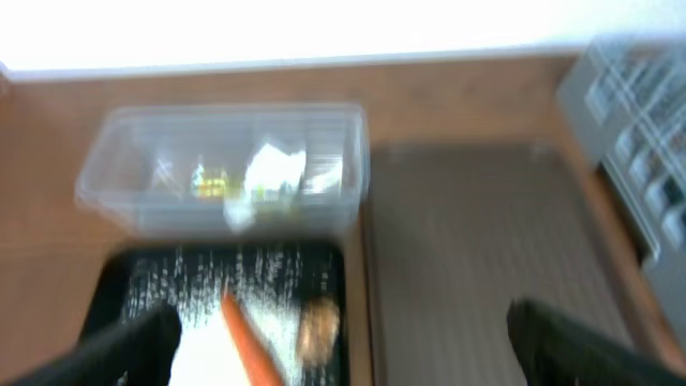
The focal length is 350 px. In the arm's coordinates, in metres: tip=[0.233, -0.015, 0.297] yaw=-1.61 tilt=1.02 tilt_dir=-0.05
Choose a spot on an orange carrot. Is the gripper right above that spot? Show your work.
Orange carrot: pixel (261, 369)
Spot straight below the gripper: below the picture
Offset right in the picture ≈ -0.076 m
Offset up in the picture ≈ 0.013 m
Picture right, in the arm's axes = (cos(yaw), sin(yaw)) = (cos(-1.61), sin(-1.61)) = (-0.039, -0.999)
Picture up, in the arm's axes = (-sin(yaw), cos(yaw)) = (0.999, -0.039)
Move = offset right × picture right + offset up × picture up = -0.076 × (-0.039, -0.999) + 0.013 × (0.999, -0.039) = (0.016, 0.075) m
New position = tip + move = (0.233, -0.015) + (0.016, 0.075) = (0.249, 0.060) m
Length of the move = √(0.016² + 0.075²) = 0.077 m
Lined up (within 0.02 m)? 0.077 ≥ 0.02, so no
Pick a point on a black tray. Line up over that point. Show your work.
Black tray: pixel (182, 273)
Spot straight below the gripper: below the picture
Offset right in the picture ≈ -0.189 m
Offset up in the picture ≈ 0.118 m
Picture right, in the arm's axes = (cos(yaw), sin(yaw)) = (cos(-1.61), sin(-1.61)) = (-0.039, -0.999)
Picture up, in the arm's axes = (-sin(yaw), cos(yaw)) = (0.999, -0.039)
Move = offset right × picture right + offset up × picture up = -0.189 × (-0.039, -0.999) + 0.118 × (0.999, -0.039) = (0.125, 0.184) m
New position = tip + move = (0.233, -0.015) + (0.125, 0.184) = (0.358, 0.169) m
Length of the move = √(0.125² + 0.184²) = 0.222 m
Lined up to begin with (within 0.02 m)? 0.222 ≥ 0.02, so no
